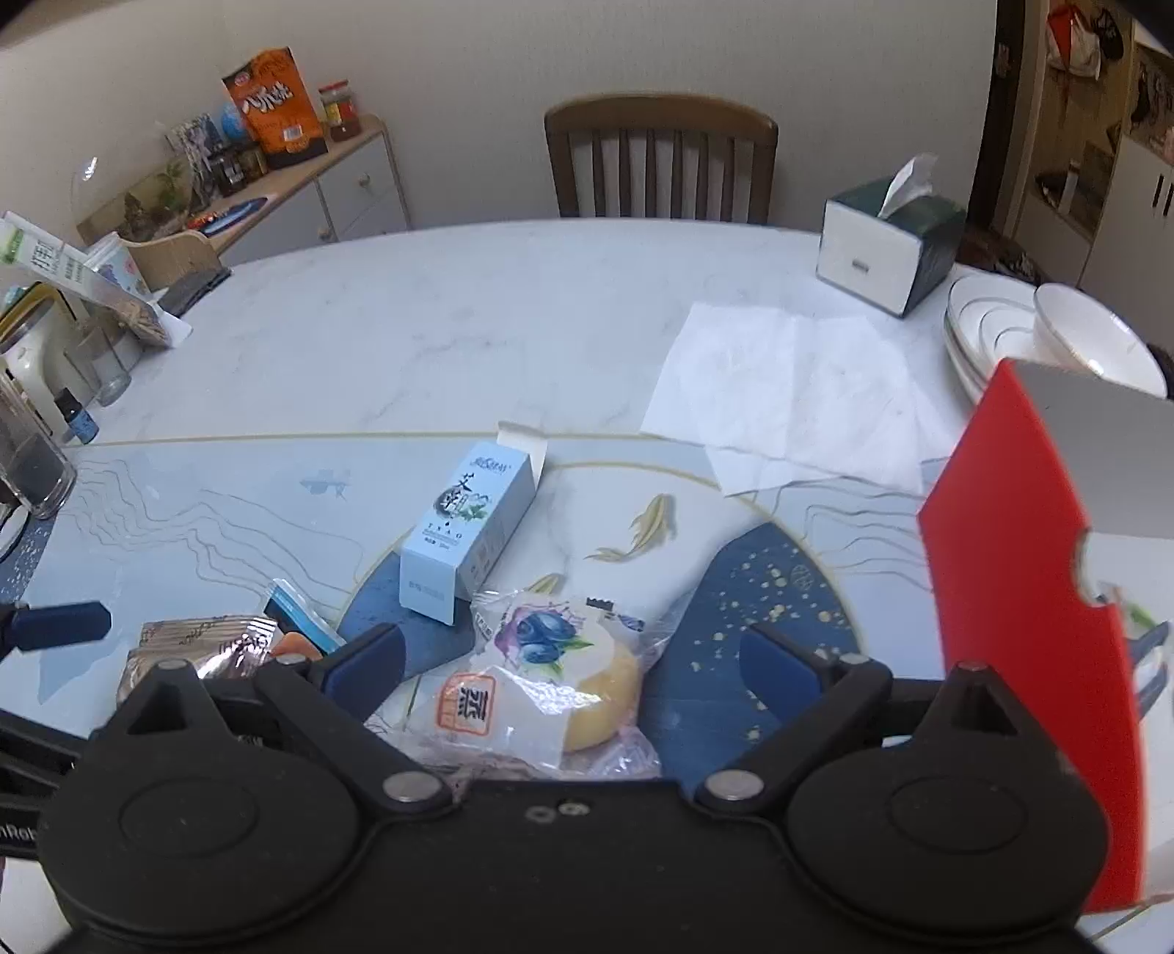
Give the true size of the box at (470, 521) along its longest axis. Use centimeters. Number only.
8.8
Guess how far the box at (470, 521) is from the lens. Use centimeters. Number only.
23.4
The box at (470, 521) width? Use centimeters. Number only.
3.9
